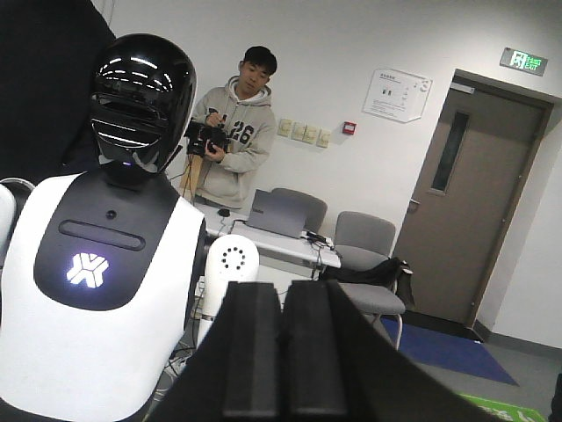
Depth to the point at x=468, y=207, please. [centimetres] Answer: About 390.1 centimetres
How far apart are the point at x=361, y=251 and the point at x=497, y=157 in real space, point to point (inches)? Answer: About 65.3 inches
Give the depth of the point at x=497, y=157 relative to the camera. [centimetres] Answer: About 381.9 centimetres
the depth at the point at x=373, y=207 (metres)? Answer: About 3.575 metres
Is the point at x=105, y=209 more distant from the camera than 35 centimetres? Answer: Yes
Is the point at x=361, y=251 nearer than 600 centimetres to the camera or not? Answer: Yes
